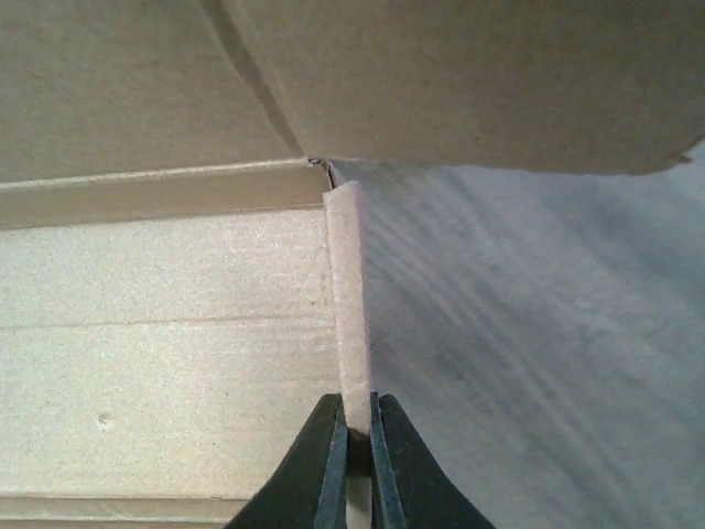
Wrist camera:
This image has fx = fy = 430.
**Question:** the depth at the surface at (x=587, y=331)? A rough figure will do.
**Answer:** The camera is 29 cm from the surface at (x=587, y=331).

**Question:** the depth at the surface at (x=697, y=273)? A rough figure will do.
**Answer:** The camera is 31 cm from the surface at (x=697, y=273).

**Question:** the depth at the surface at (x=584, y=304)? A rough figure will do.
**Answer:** The camera is 30 cm from the surface at (x=584, y=304).

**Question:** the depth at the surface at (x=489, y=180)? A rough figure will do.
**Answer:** The camera is 34 cm from the surface at (x=489, y=180).

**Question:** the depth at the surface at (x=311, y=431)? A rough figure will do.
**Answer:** The camera is 7 cm from the surface at (x=311, y=431).

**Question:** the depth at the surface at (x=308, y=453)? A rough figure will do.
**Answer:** The camera is 7 cm from the surface at (x=308, y=453).

